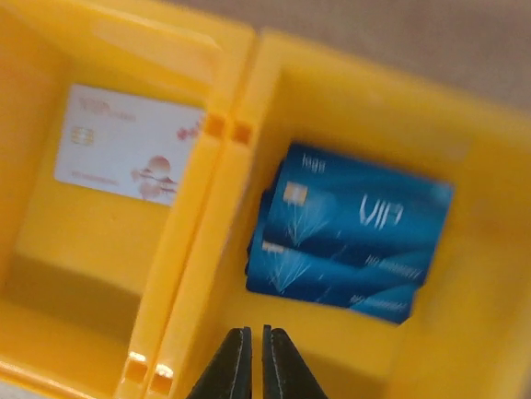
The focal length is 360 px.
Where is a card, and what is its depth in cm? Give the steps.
Position in the image: (125, 145)
Edge pixels: (118, 194), (137, 97)
Size in pixels = √((137 - 118)² + (194 - 97)²) = 99 px
Actual size ≈ 5.3 cm
Depth = focal length × actual size / size in pixels = 360 × 5.3 / 99 = 19.3 cm
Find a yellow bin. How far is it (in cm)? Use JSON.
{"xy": [440, 377], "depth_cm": 14.3}
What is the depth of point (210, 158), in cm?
11.8
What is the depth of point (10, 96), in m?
0.171
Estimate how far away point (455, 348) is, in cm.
13.9
